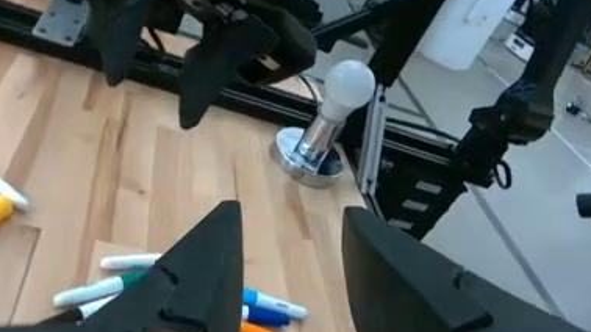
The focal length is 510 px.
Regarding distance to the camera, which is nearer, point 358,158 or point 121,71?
point 121,71

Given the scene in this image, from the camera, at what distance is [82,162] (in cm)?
48.0

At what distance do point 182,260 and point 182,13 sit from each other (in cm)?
25.5

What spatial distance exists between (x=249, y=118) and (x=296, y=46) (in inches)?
14.98

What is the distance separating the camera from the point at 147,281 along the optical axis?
0.071 meters

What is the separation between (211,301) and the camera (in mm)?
66

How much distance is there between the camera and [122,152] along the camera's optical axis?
0.519 metres

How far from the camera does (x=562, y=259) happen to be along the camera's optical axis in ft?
8.917

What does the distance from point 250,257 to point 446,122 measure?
302.7 cm

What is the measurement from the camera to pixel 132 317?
6.1 centimetres

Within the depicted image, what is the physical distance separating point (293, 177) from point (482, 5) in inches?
155.38

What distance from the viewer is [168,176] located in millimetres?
526

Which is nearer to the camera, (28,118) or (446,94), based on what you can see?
(28,118)

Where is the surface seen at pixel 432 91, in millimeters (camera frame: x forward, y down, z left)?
(3677, -533, -965)

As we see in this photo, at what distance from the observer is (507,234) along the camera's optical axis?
8.751 ft

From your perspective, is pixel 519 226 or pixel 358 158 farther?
pixel 519 226

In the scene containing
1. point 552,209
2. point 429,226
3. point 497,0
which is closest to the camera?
point 429,226

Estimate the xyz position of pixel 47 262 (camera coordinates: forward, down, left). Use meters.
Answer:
(0.381, 0.075, 0.192)

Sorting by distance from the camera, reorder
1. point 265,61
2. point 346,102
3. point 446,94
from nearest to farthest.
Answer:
point 265,61 < point 346,102 < point 446,94

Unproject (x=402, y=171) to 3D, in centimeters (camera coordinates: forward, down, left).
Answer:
(80.0, 0.7, -16.3)

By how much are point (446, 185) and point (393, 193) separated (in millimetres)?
86

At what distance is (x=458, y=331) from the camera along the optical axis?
0.208 feet

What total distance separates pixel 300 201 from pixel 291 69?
284 mm
